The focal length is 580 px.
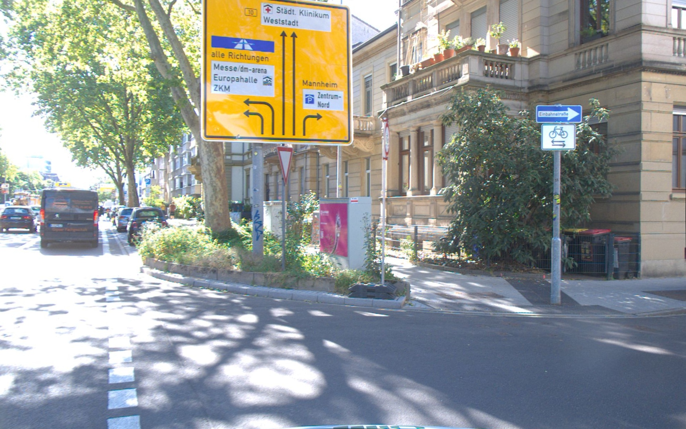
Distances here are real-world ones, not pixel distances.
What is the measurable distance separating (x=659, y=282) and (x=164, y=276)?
431 inches

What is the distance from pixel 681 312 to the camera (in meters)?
10.1

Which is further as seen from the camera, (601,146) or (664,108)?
(601,146)

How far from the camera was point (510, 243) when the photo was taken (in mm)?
13087

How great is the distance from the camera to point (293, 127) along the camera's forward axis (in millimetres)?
12865

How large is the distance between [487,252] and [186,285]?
673 centimetres

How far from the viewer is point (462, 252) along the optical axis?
15.8 m

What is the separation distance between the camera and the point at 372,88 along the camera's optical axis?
2828cm

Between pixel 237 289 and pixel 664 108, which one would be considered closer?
pixel 237 289

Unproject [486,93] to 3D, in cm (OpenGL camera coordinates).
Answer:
(311, 253, -1305)

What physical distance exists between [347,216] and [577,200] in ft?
17.5

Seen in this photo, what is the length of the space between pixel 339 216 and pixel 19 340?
22.9 ft

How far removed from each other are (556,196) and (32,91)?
44612 mm

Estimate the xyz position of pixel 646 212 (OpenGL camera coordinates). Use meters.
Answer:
(7.03, -0.04, -13.64)

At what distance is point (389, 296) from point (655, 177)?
25.8 feet

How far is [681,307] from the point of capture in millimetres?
10238

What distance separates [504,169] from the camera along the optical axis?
1373 centimetres

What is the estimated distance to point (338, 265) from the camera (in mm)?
11699

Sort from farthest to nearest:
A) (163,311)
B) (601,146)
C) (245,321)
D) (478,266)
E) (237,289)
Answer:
(601,146), (478,266), (237,289), (163,311), (245,321)

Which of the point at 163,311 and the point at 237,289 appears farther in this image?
the point at 237,289

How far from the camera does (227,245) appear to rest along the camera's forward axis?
511 inches

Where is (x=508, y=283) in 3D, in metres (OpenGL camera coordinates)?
(3.39, -1.46, -12.21)

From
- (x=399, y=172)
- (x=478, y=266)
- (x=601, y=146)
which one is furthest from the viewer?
(x=399, y=172)
